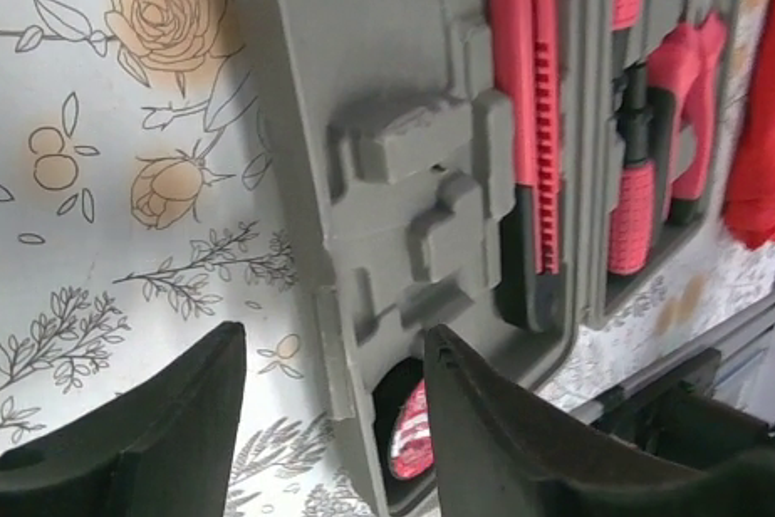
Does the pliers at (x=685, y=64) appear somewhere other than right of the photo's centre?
No.

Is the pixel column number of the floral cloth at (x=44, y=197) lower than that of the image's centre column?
Yes.

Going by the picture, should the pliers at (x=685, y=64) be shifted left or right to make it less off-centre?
Left.

